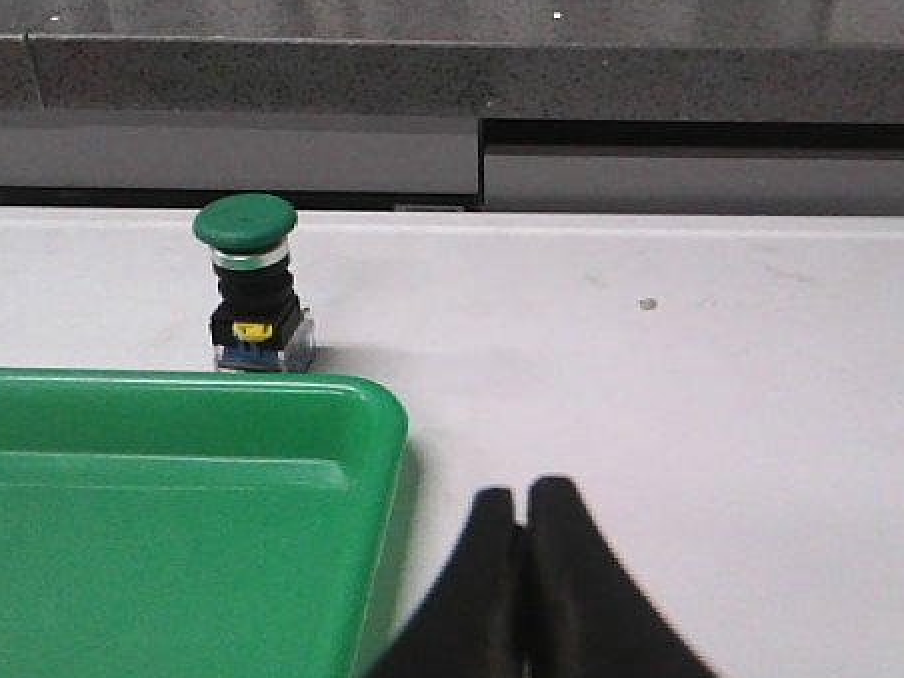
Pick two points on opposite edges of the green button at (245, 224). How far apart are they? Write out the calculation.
Physical size ≈ 3.7 cm
Edges: (193, 224), (295, 224)
Size in pixels = 295 − 193 = 102 px
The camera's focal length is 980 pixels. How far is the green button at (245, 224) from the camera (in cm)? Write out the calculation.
Distance from the camera = focal length × physical size / size in pixels = 980 × 3.7 / 102 = 35.5 cm
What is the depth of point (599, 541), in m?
0.095
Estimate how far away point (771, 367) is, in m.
0.423
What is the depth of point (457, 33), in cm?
50.3
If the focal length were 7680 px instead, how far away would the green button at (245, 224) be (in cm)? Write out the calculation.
Distance from the camera = focal length × physical size / size in pixels = 7680 × 3.7 / 102 = 278.6 cm
